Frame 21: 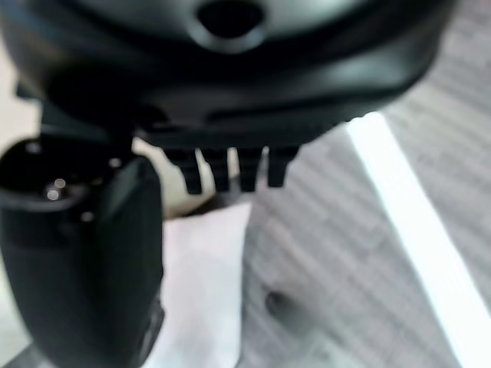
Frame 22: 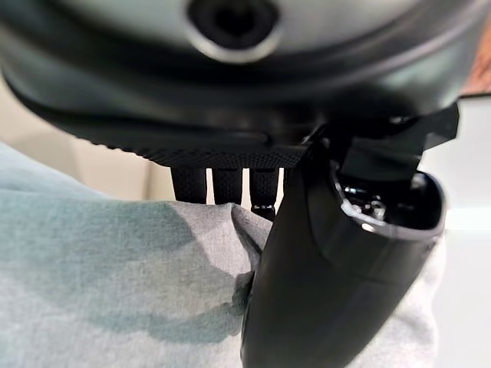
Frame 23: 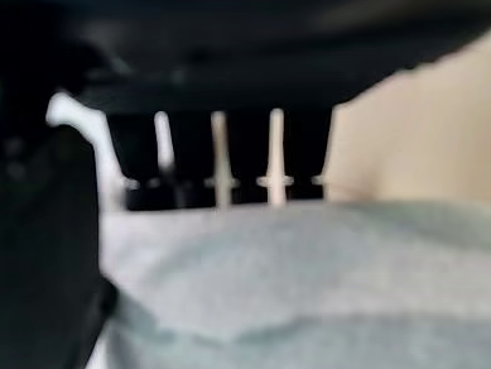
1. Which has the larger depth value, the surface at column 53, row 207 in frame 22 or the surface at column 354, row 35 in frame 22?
The surface at column 53, row 207 in frame 22 is deeper.
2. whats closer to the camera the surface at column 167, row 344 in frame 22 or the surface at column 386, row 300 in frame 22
It looks like the surface at column 386, row 300 in frame 22 is nearer.
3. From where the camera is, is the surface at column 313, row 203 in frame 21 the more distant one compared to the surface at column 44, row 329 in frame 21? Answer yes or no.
yes
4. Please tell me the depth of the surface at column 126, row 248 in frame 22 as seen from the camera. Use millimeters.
Around 107mm.
